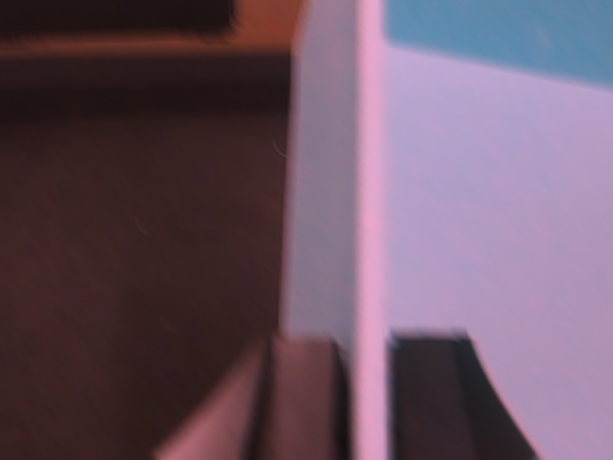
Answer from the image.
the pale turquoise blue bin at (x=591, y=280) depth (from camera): 22 cm
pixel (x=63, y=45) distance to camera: 72 cm
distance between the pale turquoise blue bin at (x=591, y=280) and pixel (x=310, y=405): 15 cm
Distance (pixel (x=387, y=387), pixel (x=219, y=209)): 61 cm
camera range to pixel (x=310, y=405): 9 cm
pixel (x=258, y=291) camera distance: 64 cm
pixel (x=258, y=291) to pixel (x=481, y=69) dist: 43 cm
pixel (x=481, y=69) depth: 23 cm
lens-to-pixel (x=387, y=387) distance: 9 cm
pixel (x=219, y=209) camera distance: 70 cm
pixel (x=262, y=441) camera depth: 9 cm
